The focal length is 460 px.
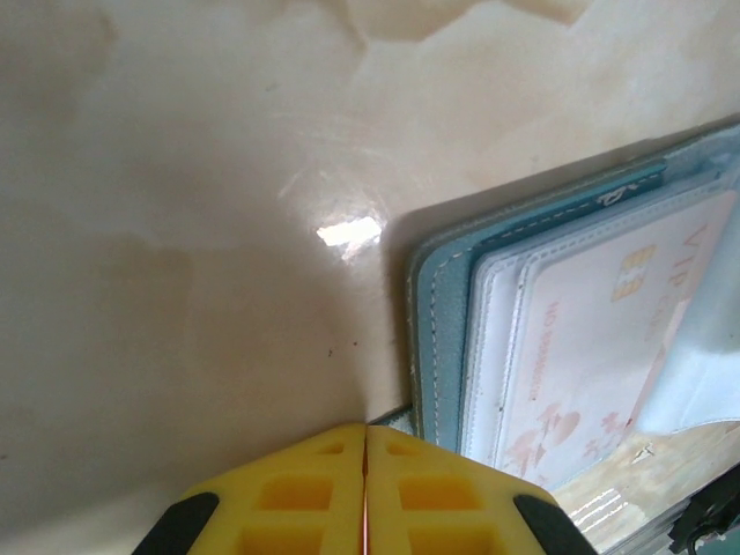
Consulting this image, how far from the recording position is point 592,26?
67mm

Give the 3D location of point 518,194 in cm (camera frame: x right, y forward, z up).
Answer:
(2.7, 7.8, 1.5)

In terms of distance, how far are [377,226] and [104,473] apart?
55 millimetres

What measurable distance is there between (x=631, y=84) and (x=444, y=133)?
0.04 meters

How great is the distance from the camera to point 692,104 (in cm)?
8.8

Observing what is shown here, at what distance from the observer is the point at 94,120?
0.04 meters

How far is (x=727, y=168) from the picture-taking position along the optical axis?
9.4 cm

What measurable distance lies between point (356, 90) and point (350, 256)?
2.3 centimetres

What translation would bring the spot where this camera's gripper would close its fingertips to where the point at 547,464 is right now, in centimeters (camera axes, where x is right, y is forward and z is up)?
(4.9, 2.9, -1.5)

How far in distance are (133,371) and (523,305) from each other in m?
0.06

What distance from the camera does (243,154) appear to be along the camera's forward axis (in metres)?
0.05

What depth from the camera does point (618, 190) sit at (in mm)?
83

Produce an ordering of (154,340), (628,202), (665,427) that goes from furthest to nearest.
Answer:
(665,427) → (628,202) → (154,340)

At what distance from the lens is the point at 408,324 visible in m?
0.08

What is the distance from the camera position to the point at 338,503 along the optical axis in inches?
2.43

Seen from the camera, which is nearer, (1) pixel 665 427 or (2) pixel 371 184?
(2) pixel 371 184

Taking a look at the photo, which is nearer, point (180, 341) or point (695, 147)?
point (180, 341)

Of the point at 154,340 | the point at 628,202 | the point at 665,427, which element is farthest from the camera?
the point at 665,427

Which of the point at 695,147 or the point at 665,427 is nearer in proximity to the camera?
the point at 695,147

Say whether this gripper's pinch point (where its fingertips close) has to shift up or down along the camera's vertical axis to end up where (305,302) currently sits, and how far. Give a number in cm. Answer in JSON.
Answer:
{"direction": "up", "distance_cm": 3.1}

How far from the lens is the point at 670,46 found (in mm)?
77

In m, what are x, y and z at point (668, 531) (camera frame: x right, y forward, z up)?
(0.220, 0.323, -0.180)

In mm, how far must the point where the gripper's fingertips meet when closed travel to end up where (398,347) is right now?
25

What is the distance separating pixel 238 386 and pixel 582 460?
0.11 metres

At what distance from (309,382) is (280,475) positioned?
0.61 inches

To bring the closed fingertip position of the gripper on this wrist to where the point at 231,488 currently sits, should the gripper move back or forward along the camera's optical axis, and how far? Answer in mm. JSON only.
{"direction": "back", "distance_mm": 28}

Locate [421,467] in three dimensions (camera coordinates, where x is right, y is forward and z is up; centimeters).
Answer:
(0.9, 7.2, -2.9)
